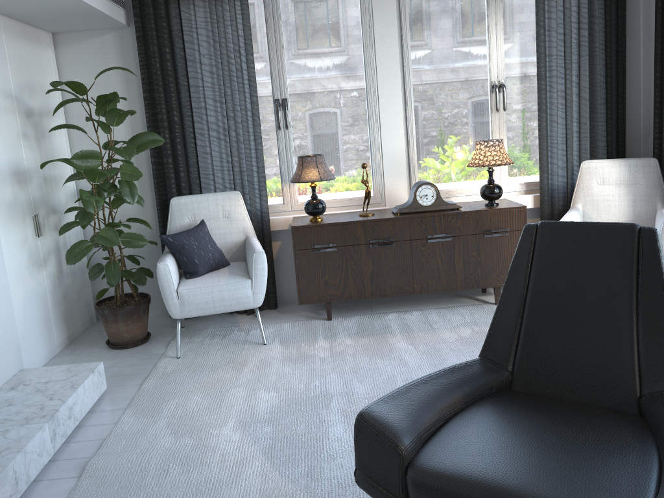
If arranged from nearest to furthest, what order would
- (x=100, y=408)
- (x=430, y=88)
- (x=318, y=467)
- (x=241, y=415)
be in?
(x=318, y=467), (x=241, y=415), (x=100, y=408), (x=430, y=88)

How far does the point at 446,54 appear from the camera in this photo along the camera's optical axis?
3740 mm

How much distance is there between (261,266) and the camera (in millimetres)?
3133

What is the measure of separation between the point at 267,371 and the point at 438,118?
2008 mm

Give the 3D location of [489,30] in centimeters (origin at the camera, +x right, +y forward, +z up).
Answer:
(102, 370, 126)

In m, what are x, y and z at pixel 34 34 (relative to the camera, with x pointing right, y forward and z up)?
(-1.75, 3.39, 1.13)

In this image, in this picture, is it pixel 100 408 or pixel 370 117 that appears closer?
pixel 100 408

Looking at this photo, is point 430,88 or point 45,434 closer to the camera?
point 45,434

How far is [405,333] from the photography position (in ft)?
10.5

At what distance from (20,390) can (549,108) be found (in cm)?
333

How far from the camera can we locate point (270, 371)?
9.24ft

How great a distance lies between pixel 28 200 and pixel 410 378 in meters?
2.25

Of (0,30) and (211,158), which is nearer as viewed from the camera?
(0,30)

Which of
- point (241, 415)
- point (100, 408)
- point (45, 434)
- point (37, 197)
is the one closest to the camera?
point (45, 434)

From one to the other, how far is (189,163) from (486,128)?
197 cm

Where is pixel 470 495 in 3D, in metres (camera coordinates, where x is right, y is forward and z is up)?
(0.30, 1.25, -0.59)

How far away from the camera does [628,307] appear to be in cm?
156

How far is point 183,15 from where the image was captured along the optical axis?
350 cm

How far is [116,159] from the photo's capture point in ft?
10.2

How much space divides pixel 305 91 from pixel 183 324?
1683mm

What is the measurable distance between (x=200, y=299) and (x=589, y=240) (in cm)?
205

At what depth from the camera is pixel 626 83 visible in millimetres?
3702

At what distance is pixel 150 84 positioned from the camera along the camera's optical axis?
3589 mm
